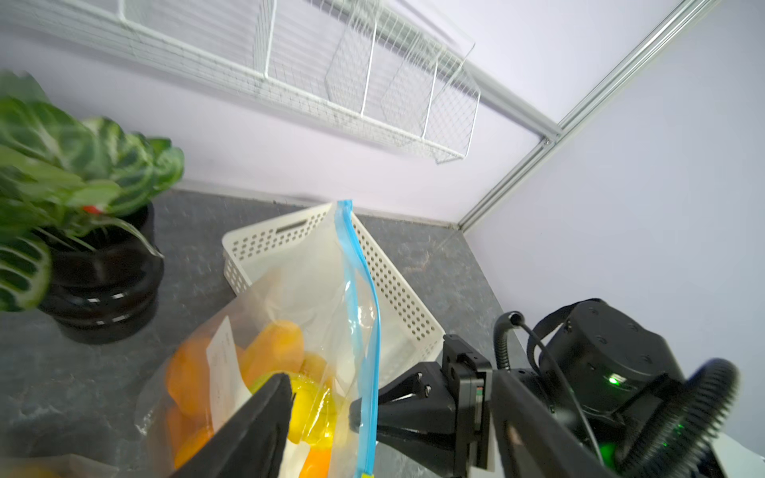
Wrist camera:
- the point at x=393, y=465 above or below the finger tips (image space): below
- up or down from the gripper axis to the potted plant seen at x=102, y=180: up
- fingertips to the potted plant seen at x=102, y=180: 22.6 centimetres
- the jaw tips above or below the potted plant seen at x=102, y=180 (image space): below
